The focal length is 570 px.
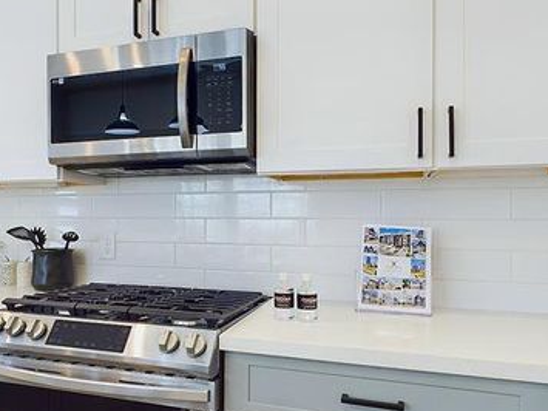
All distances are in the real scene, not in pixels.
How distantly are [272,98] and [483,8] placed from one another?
665mm

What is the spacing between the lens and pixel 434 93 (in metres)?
1.76

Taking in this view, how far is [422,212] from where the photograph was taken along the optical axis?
2.08 meters

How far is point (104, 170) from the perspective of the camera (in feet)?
7.20

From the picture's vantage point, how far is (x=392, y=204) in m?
2.11

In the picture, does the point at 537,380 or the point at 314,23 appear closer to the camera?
the point at 537,380

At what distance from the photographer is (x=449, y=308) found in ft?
6.73

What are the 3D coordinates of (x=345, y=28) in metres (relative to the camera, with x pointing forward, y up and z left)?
(1.83, 0.55, -0.21)

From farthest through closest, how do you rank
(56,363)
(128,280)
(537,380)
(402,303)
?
(128,280) > (402,303) > (56,363) > (537,380)

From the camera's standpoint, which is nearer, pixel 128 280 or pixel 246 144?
pixel 246 144

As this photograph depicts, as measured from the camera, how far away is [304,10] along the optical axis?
186 cm

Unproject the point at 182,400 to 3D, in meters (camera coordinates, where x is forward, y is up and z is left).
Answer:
(1.54, -0.53, 0.26)

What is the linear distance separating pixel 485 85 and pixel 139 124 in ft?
3.61

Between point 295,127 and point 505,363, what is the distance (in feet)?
3.01

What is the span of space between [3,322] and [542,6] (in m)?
1.83

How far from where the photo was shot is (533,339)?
1592 millimetres

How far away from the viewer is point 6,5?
7.16 feet

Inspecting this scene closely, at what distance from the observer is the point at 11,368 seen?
169 centimetres

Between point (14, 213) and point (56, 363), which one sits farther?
point (14, 213)

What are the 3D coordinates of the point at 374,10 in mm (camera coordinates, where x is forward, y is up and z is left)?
(1801, 600, -297)

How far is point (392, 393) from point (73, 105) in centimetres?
145

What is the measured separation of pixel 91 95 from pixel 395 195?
1.16 m

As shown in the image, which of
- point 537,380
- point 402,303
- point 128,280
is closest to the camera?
point 537,380
